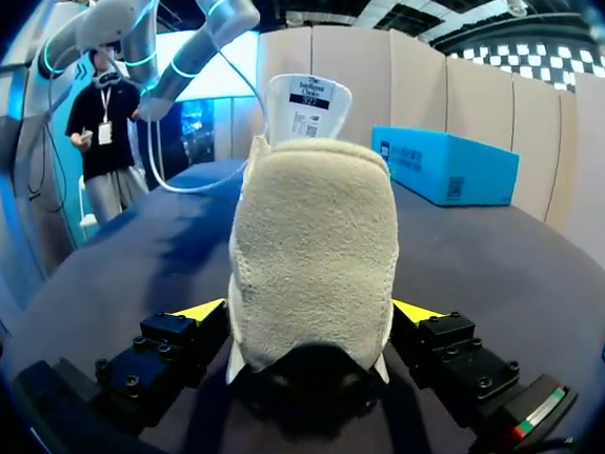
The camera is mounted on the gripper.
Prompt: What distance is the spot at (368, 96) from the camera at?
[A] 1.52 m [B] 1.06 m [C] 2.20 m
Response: A

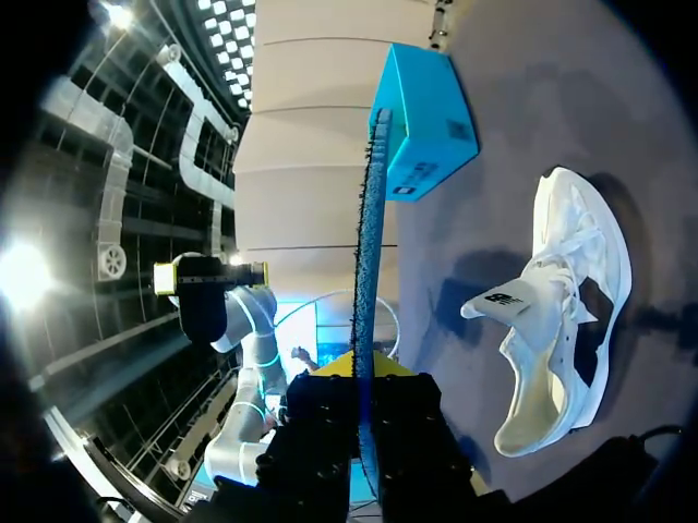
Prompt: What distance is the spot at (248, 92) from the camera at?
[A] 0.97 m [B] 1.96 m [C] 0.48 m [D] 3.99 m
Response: D

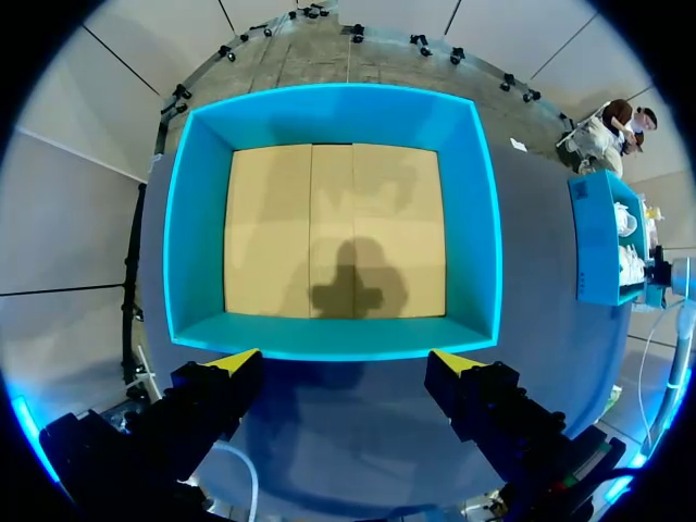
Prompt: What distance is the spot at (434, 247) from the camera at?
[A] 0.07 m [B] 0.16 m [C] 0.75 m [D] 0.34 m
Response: D

